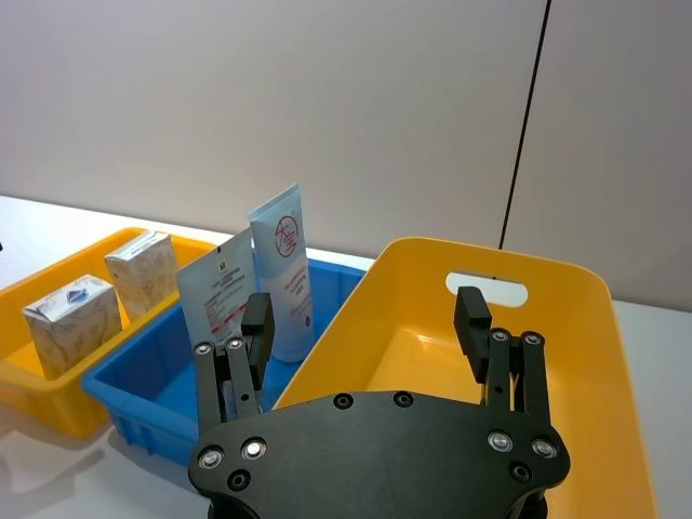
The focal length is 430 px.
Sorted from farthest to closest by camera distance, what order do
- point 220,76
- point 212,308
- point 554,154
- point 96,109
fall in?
point 96,109 > point 220,76 > point 554,154 > point 212,308

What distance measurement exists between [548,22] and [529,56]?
3.5 centimetres

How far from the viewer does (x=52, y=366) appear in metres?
0.372

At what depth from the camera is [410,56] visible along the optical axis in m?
0.482

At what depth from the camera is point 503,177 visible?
52.0 centimetres

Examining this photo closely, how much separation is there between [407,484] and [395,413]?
0.020 m

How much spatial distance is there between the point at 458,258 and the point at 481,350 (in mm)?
277

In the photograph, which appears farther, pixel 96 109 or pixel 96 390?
pixel 96 109

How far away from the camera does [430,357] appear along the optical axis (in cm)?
45.4

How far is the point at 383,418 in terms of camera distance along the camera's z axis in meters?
0.116

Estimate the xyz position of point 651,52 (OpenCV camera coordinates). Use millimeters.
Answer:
(296, -200, 410)

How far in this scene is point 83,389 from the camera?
1.087 ft

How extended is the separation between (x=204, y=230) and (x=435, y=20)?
1.592 ft

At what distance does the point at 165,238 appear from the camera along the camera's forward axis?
462 millimetres

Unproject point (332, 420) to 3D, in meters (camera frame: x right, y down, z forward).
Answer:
(-0.004, 0.045, 0.117)

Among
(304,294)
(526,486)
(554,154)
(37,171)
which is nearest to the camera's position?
(526,486)

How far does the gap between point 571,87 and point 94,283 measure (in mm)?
514

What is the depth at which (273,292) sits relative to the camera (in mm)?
383

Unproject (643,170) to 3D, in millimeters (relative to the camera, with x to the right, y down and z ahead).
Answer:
(323, -95, 459)

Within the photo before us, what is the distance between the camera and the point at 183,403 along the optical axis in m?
0.403

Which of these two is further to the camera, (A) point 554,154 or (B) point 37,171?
(B) point 37,171

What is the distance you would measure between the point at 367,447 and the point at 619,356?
0.261m

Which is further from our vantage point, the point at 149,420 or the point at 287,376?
the point at 287,376
